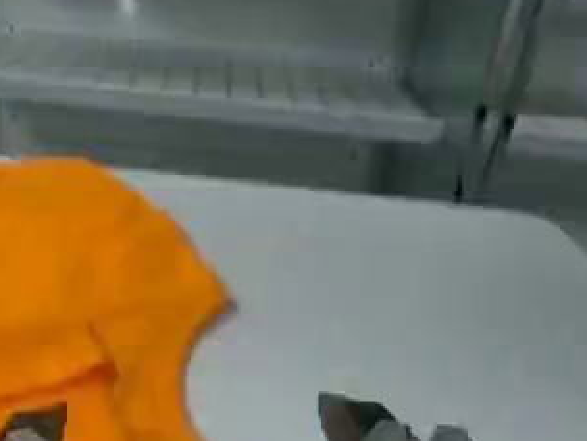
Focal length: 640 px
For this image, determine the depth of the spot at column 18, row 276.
Somewhere near 355 mm.
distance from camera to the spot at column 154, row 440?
Its depth is about 253 mm.
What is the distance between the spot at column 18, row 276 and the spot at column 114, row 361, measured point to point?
Approximately 100 mm.
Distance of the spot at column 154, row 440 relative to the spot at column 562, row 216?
Best guess: 1462 mm.
